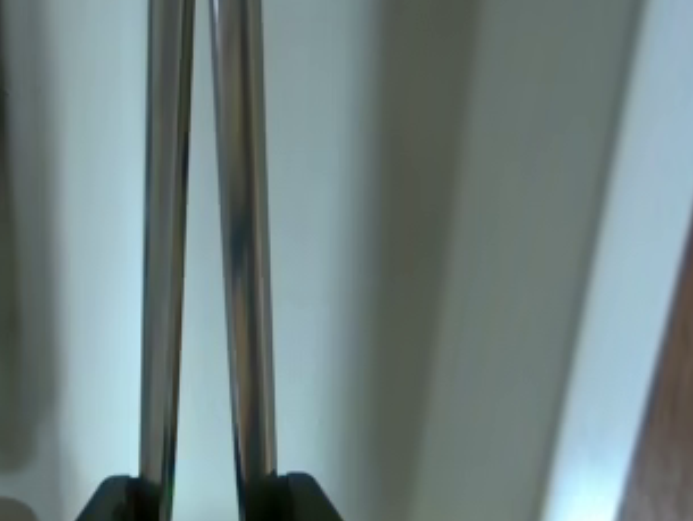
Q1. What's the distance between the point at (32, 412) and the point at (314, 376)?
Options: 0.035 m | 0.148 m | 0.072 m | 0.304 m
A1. 0.072 m

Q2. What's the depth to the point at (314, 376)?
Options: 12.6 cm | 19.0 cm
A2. 19.0 cm

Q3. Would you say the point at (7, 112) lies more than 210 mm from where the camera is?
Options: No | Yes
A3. No

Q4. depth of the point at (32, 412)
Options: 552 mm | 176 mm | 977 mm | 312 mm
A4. 176 mm

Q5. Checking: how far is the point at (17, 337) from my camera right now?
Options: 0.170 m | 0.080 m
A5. 0.170 m

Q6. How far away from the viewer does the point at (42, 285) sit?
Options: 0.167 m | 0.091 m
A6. 0.167 m

